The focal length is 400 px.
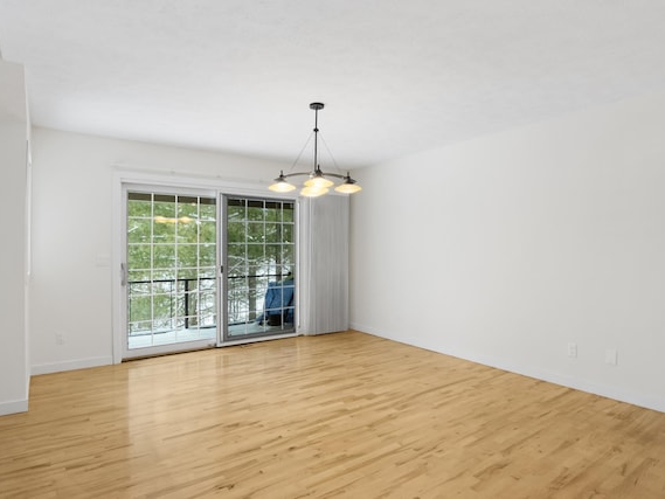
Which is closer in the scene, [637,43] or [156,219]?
[637,43]

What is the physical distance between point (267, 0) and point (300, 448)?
266 centimetres

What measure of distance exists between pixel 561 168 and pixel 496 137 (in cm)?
84

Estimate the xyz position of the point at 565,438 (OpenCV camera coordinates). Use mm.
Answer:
(1609, 1311, 2773)

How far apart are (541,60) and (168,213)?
4303mm

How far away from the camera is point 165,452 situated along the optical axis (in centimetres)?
252

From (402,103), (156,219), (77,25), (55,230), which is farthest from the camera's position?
(156,219)

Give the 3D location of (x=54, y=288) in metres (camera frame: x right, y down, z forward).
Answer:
(-2.99, 0.41, 4.19)

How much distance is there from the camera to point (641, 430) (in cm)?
292

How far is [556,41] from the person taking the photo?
2516mm

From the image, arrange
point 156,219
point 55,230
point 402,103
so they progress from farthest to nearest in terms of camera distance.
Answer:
point 156,219
point 55,230
point 402,103

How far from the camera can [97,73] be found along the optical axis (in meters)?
2.90

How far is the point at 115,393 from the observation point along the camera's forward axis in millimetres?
3586

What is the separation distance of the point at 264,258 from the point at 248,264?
27cm

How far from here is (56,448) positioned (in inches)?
101

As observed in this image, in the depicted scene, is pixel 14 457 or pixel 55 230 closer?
pixel 14 457

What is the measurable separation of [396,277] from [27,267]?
14.1 ft

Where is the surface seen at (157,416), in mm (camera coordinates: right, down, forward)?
(-1382, 1315, 3089)

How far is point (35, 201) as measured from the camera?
4.08 meters

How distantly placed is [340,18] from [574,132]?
2.75 meters

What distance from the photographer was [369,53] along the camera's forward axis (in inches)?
103

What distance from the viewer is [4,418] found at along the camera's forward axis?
9.85ft
